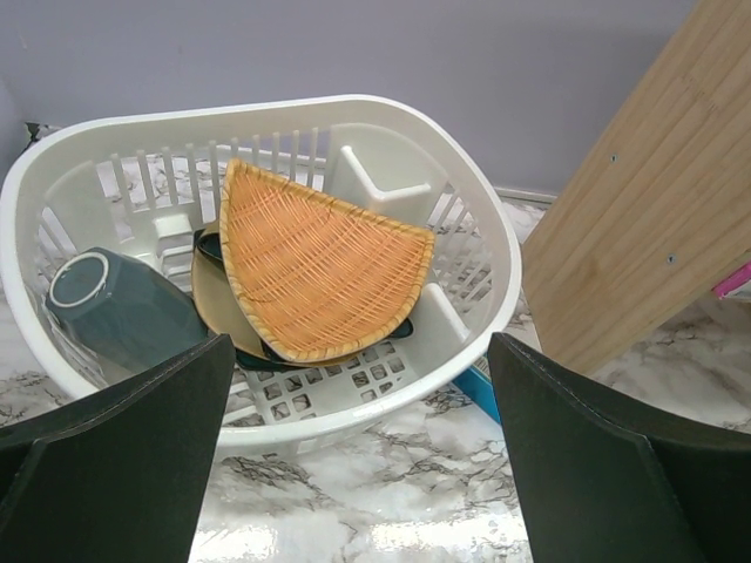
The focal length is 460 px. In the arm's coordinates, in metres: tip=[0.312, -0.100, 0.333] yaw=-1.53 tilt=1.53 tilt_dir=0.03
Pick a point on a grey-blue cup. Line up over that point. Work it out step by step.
Grey-blue cup: at (110, 302)
Going straight down, the gripper lands at: (288, 527)
Offset right in the picture ≈ -0.151 m
Offset up in the picture ≈ 0.116 m
Picture right, in the arm's axes = (cos(yaw), sin(yaw)) = (cos(-1.53), sin(-1.53)) = (0.041, -0.999)
Picture up, in the arm's axes = (-sin(yaw), cos(yaw)) = (0.999, 0.041)
Move = offset right · picture right + offset up · picture up = -0.151 · (0.041, -0.999) + 0.116 · (0.999, 0.041) = (0.110, 0.156) m
Goal = tip + move = (0.312, -0.100) + (0.110, 0.156) = (0.422, 0.056) m
Length of the move = √(0.110² + 0.156²) = 0.191 m
Already lined up (within 0.02 m)? 0.191 ≥ 0.02, so no
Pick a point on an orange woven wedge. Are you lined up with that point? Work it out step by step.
Orange woven wedge: at (326, 275)
Going straight down, the gripper lands at: (288, 527)
Offset right in the picture ≈ 0.008 m
Offset up in the picture ≈ 0.220 m
Picture right, in the arm's axes = (cos(yaw), sin(yaw)) = (cos(-1.53), sin(-1.53)) = (0.041, -0.999)
Picture up, in the arm's axes = (-sin(yaw), cos(yaw)) = (0.999, 0.041)
Move = offset right · picture right + offset up · picture up = 0.008 · (0.041, -0.999) + 0.220 · (0.999, 0.041) = (0.220, 0.001) m
Goal = tip + move = (0.312, -0.100) + (0.220, 0.001) = (0.532, -0.099) m
Length of the move = √(0.220² + 0.001²) = 0.220 m
Lined up (within 0.02 m)? 0.220 ≥ 0.02, so no
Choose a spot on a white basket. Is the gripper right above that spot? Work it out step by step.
White basket: at (123, 184)
Going straight down, the gripper lands at: (288, 527)
Offset right in the picture ≈ -0.194 m
Offset up in the picture ≈ 0.265 m
Picture right, in the arm's axes = (cos(yaw), sin(yaw)) = (cos(-1.53), sin(-1.53)) = (0.041, -0.999)
Picture up, in the arm's axes = (-sin(yaw), cos(yaw)) = (0.999, 0.041)
Move = offset right · picture right + offset up · picture up = -0.194 · (0.041, -0.999) + 0.265 · (0.999, 0.041) = (0.257, 0.205) m
Goal = tip + move = (0.312, -0.100) + (0.257, 0.205) = (0.569, 0.105) m
Length of the move = √(0.257² + 0.205²) = 0.329 m
Lined up (within 0.02 m)? 0.329 ≥ 0.02, so no
